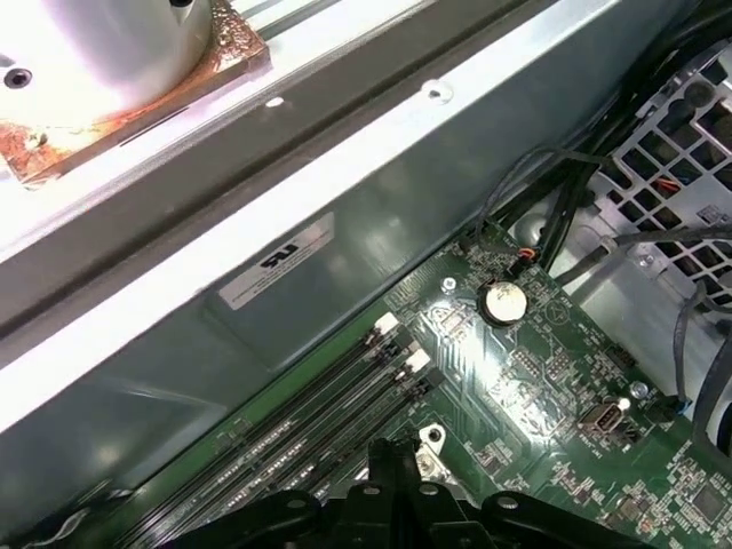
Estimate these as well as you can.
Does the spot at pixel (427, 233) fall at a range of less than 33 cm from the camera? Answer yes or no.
yes
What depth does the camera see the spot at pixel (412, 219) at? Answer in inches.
6.1 in
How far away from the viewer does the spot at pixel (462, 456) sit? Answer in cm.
19.7 cm
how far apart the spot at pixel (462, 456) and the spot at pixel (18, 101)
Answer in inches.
11.2 in
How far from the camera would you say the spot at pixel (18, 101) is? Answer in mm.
234 mm
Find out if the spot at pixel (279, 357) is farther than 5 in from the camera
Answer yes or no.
yes
